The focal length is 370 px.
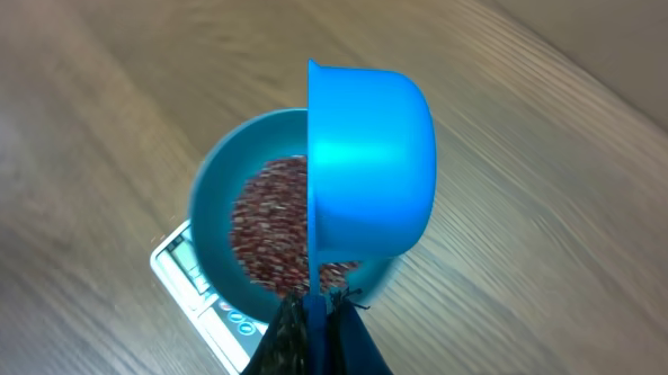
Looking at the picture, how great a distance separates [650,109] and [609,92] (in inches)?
1.60

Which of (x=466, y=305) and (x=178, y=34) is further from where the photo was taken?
(x=178, y=34)

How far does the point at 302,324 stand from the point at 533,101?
1.350 ft

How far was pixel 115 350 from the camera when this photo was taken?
1.160 feet

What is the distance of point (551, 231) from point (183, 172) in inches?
15.16

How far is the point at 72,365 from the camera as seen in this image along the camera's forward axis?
0.352 m

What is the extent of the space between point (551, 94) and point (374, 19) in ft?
0.706

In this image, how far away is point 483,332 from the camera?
344 millimetres

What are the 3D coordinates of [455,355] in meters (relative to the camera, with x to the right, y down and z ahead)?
(0.113, 0.155, 0.341)

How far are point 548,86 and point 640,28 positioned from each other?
87 millimetres

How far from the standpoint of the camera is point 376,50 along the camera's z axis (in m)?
0.420

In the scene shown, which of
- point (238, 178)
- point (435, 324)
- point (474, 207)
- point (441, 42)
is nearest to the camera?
point (238, 178)

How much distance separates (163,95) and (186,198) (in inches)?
5.08

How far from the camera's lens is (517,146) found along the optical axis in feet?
1.267

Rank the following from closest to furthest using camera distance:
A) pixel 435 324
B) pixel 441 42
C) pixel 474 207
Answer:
1. pixel 435 324
2. pixel 474 207
3. pixel 441 42

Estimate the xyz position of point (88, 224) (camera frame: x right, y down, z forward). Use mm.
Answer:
(-263, 40, 385)

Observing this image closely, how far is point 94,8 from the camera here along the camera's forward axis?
45.1 cm

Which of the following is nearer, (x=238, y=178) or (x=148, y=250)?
(x=238, y=178)

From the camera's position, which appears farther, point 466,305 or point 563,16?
point 563,16

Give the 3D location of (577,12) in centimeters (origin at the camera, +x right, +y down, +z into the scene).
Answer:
(25.0, -17.9, 37.3)

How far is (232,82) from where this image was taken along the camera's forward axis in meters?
0.417

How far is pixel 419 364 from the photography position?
0.340m

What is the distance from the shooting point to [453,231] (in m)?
0.368
